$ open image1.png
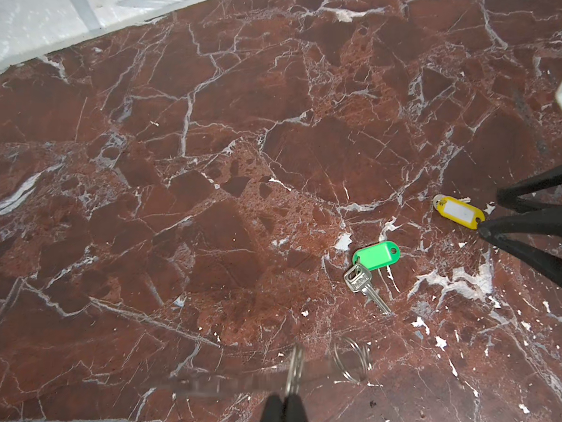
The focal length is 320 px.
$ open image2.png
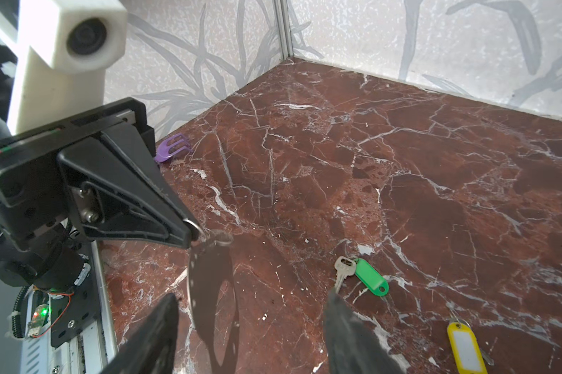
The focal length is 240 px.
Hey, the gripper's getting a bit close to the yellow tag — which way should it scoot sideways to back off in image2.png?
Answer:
left
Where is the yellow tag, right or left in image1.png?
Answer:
right
